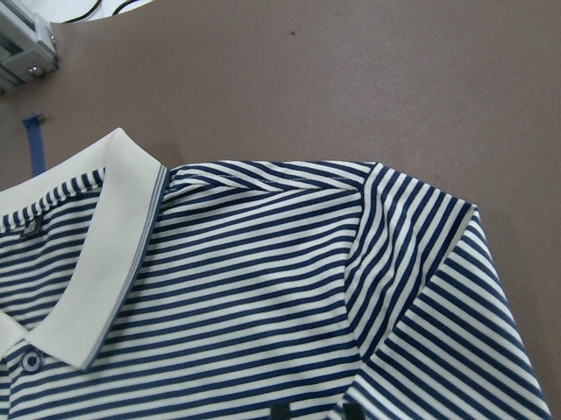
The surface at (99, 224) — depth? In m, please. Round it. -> 0.23 metres
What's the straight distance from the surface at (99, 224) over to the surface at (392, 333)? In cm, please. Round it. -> 17 centimetres
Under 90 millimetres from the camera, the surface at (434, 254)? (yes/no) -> no
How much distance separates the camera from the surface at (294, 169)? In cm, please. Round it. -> 22 centimetres
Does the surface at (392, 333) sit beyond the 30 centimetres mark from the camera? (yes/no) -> no
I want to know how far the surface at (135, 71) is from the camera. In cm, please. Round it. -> 28 centimetres
